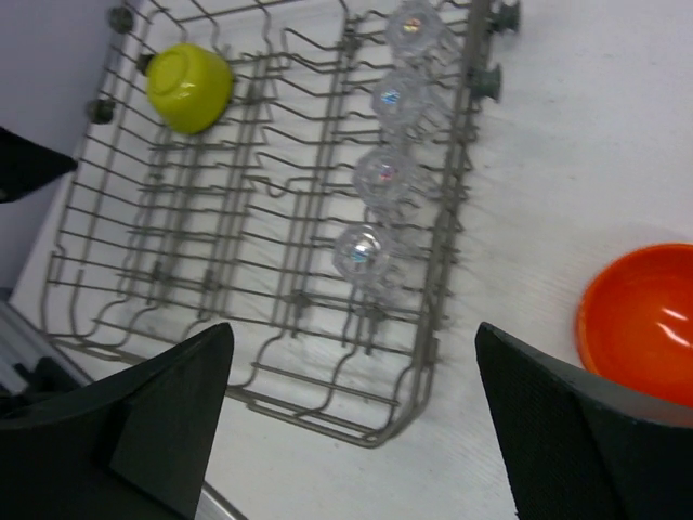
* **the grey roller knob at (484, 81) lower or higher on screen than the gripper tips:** higher
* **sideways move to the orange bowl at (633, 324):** 19 centimetres to the right
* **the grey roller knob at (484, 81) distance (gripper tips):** 25 centimetres
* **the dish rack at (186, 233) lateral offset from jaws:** 20 centimetres to the left
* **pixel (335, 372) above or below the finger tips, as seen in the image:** below
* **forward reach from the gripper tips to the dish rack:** 28 centimetres
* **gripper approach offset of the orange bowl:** 7 centimetres
